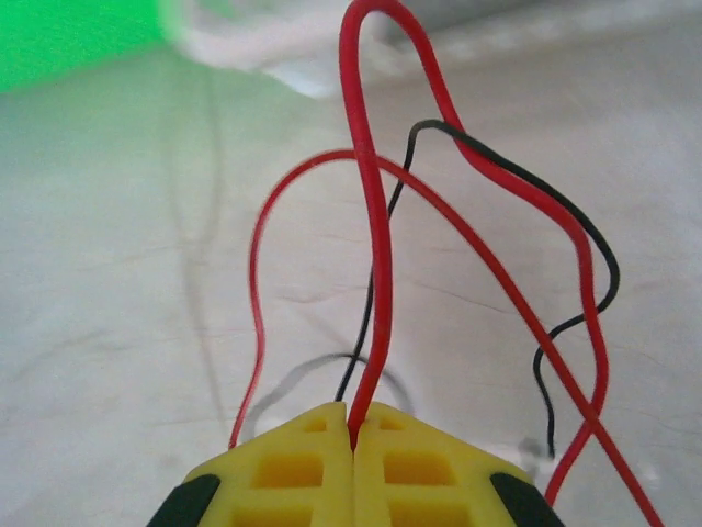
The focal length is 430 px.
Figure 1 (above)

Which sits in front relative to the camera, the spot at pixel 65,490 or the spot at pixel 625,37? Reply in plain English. Should be the spot at pixel 625,37.
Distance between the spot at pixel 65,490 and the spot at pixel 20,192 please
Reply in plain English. I get 0.201 m.
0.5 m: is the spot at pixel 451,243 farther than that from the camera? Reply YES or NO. NO.
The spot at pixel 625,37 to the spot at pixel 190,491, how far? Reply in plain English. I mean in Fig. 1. My estimate is 0.204 m.
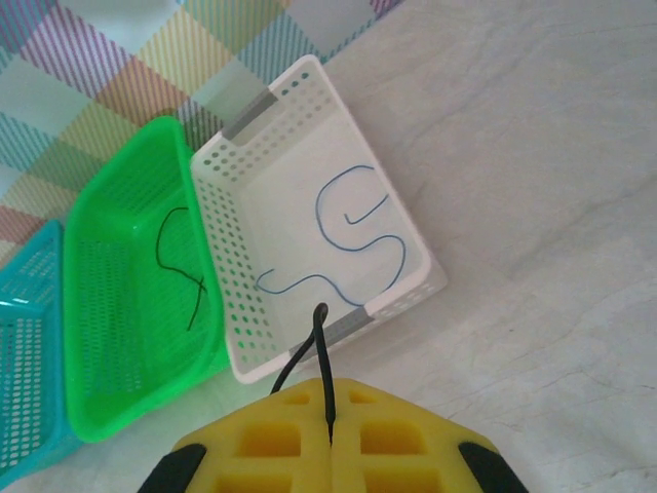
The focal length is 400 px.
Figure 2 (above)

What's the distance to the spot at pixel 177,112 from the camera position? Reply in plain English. Approximately 0.576 m.
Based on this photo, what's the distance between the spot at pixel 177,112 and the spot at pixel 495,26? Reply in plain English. It comes to 0.423 m.
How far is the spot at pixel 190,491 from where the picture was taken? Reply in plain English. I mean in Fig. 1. Its depth is about 0.060 m.
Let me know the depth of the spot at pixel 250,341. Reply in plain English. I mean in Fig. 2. Somewhere near 0.406 m.
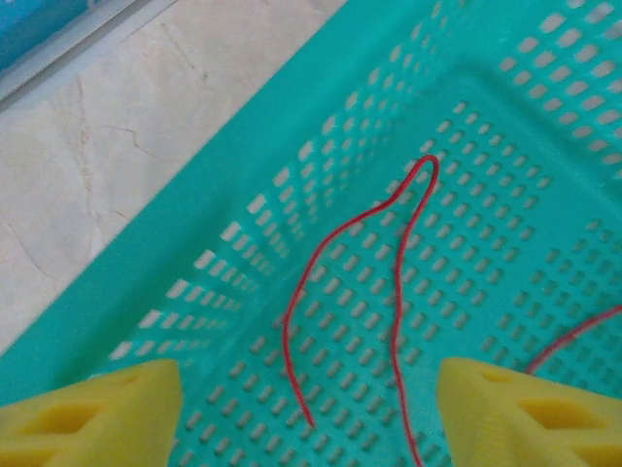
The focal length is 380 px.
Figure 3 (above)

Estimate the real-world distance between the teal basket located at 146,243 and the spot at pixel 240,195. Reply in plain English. The distance is about 0.025 m.
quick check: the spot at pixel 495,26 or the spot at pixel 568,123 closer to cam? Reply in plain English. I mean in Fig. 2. Going with the spot at pixel 568,123.
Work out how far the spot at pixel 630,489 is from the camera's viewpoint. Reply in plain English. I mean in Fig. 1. Somewhere near 0.174 m.
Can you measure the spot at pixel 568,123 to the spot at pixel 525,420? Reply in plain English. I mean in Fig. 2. Roughly 0.253 m.
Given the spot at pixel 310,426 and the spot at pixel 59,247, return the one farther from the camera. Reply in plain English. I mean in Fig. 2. Looks like the spot at pixel 59,247.
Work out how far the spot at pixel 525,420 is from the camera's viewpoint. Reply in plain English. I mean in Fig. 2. About 0.308 m from the camera.
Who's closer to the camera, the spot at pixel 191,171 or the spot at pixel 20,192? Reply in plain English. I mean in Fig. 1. The spot at pixel 191,171 is in front.
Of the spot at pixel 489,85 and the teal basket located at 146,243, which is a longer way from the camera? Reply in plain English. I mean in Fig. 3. I think the spot at pixel 489,85.
